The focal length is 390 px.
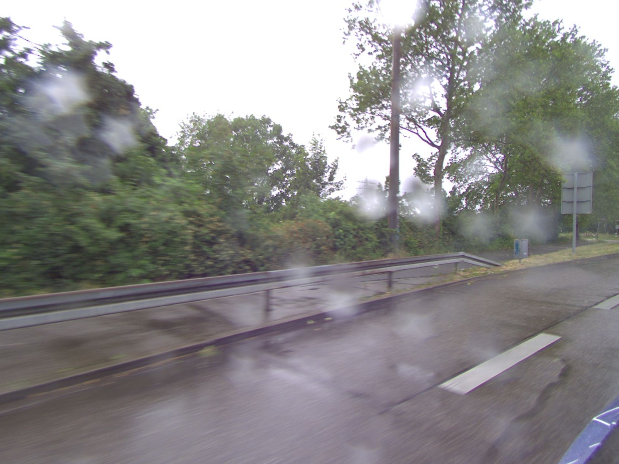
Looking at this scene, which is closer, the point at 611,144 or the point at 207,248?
the point at 207,248

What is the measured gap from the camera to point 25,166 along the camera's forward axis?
912cm

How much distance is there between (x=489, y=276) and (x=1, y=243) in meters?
12.4

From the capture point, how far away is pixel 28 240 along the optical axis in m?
6.63

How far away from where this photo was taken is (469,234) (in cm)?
2364

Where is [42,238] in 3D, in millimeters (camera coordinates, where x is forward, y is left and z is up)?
(6749, 4772, -114)

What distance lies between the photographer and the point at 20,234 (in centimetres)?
658

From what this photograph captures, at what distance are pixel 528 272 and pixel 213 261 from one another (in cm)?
1069

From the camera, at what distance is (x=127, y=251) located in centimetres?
796

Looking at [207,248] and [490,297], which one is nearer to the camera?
[490,297]

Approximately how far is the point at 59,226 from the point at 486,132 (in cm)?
1690

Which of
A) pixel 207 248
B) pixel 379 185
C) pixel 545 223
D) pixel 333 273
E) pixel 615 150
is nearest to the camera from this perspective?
pixel 333 273

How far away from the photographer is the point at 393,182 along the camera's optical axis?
1688 centimetres

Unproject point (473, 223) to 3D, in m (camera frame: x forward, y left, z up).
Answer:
(24.31, -10.09, 0.51)

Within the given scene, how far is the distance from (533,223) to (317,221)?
3252 centimetres

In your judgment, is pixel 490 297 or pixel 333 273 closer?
pixel 333 273

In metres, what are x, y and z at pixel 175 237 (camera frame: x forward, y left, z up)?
(8.60, 3.01, -0.12)

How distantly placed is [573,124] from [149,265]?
32.0 metres

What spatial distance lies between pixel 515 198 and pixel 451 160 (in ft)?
26.4

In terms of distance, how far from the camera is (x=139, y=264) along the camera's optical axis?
798 cm

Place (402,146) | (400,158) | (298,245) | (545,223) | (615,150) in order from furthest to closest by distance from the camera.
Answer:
(545,223) > (615,150) > (402,146) > (400,158) > (298,245)

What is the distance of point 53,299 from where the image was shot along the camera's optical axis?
22.0 ft

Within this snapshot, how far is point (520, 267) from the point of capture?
14.5 m
